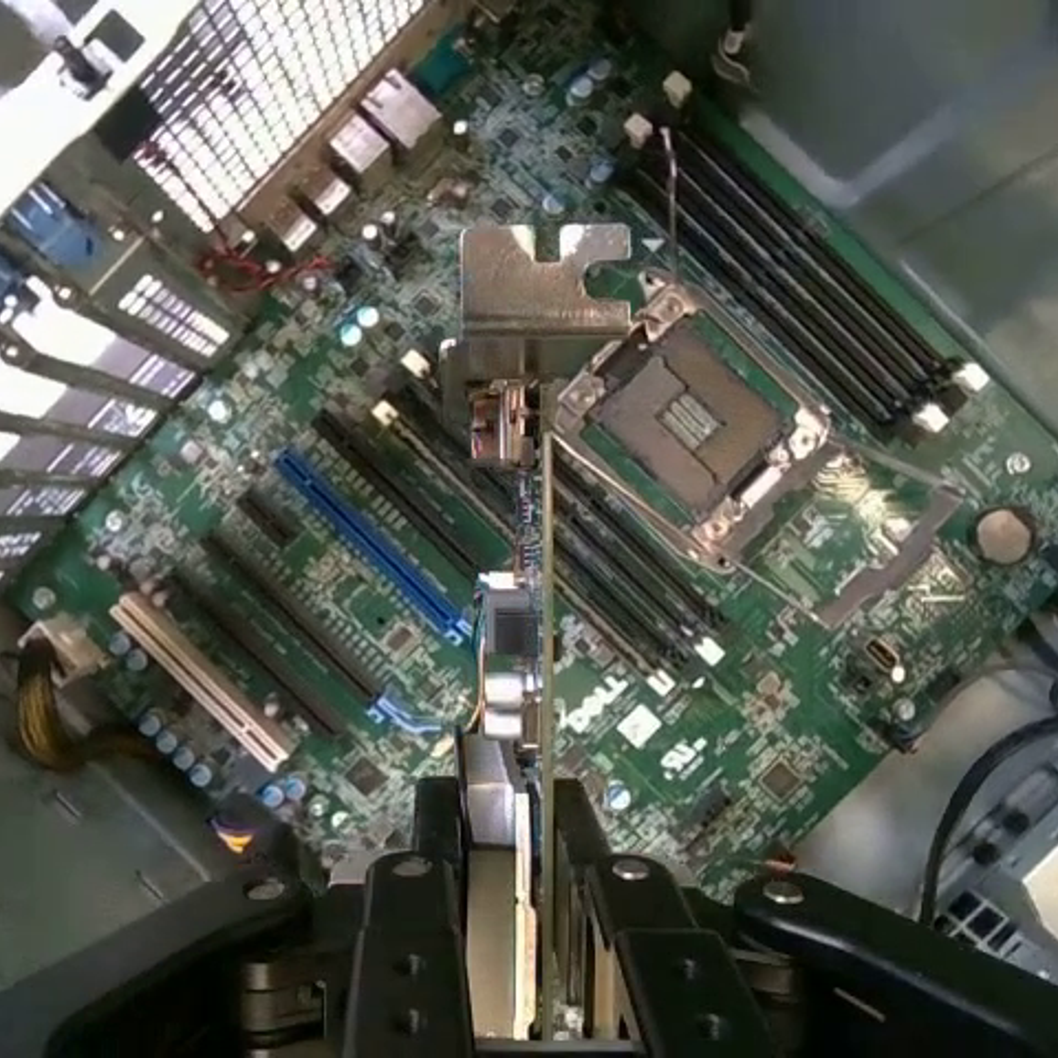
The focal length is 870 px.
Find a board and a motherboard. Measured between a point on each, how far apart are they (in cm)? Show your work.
Board: at (708, 772), depth ≈ 32.6 cm
Motherboard: at (880, 512), depth ≈ 32.1 cm
Gap in the image plane ≈ 11.6 cm
Depth gap = 32.6 − 32.1 = 0.5 cm
Total distance = √(gap in the image plane² + depth gap²) = √(11.6² + 0.5²) = 11.6 cm
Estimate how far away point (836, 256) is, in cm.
31.5
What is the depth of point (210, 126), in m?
0.241
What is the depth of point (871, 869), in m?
0.337
